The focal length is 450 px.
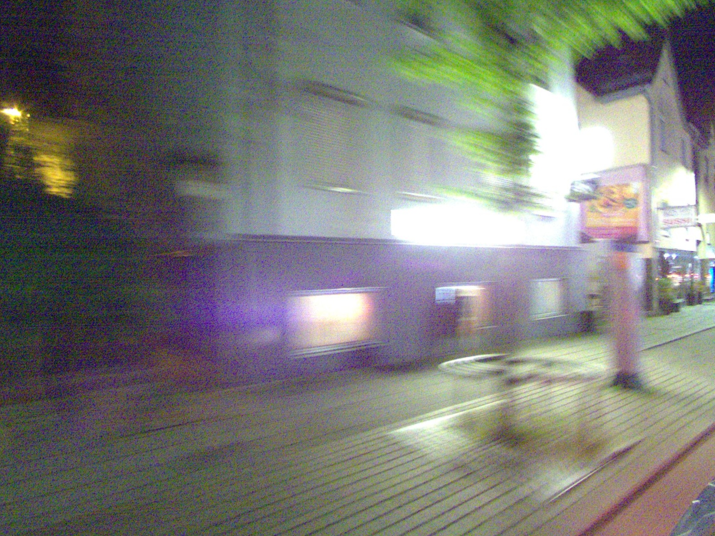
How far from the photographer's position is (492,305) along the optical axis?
28.3 feet

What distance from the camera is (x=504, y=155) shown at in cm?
374

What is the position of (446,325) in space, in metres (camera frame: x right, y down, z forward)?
(1.50, 0.92, 7.50)

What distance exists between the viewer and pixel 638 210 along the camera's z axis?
49.5 feet

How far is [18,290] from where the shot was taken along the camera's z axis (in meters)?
4.27

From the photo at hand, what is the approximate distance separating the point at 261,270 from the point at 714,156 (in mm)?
27721

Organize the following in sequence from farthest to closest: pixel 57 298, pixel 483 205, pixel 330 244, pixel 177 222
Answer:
pixel 177 222
pixel 330 244
pixel 57 298
pixel 483 205

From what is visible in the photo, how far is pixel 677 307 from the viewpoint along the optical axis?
1571cm

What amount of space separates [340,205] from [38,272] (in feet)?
12.2

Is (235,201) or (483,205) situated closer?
(483,205)

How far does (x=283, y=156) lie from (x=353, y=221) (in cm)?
141

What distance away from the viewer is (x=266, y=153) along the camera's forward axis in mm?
5725

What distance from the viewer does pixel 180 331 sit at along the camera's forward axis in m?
6.72

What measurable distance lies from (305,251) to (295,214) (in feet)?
1.76

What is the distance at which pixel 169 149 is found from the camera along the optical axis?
7234mm

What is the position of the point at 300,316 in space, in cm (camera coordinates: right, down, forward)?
(-76, 61, 594)

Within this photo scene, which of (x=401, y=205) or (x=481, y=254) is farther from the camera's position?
(x=481, y=254)

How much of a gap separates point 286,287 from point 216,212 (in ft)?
4.63

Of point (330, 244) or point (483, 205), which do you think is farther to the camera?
point (330, 244)

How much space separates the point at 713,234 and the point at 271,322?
2667 centimetres

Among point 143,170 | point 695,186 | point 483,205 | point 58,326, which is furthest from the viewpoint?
point 695,186

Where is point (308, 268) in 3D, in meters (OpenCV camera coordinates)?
(-0.67, 0.01, 6.01)

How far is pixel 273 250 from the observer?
5.73m
